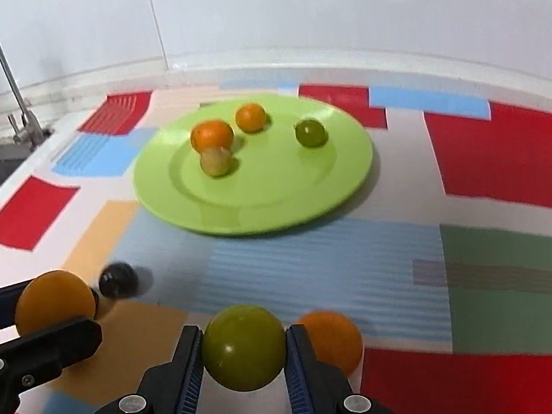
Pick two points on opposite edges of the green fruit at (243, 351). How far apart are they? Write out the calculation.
Real size ≈ 2.8 cm
Endpoints: (243, 305), (243, 391)
Size in the image = 391 - 305 = 86 px
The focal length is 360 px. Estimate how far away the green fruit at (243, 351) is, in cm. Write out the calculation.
Distance = focal length × real size / size in the image = 360 × 2.8 / 86 = 11.7 cm
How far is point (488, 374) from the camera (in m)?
0.17
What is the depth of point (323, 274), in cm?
23.7
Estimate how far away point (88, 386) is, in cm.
20.0
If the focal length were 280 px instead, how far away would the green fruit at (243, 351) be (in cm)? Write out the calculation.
Distance = focal length × real size / size in the image = 280 × 2.8 / 86 = 9.1 cm
